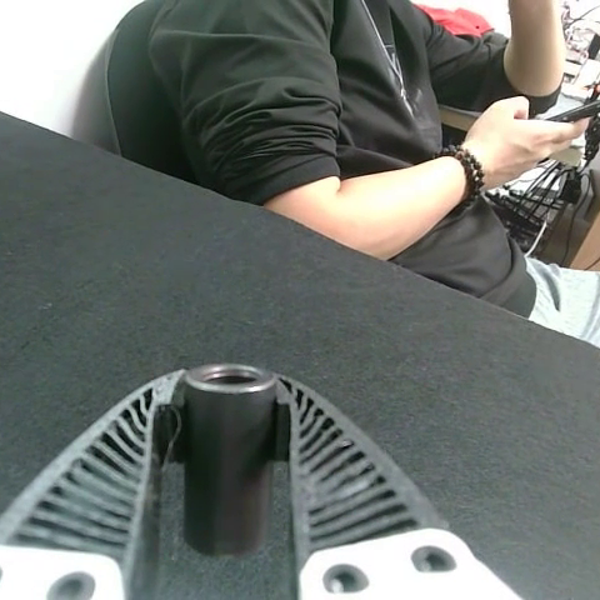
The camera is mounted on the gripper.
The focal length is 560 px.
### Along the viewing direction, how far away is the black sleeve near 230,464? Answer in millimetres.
121 mm.

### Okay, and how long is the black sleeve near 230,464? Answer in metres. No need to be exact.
0.04 m.

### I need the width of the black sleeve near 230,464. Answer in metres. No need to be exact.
0.02 m.

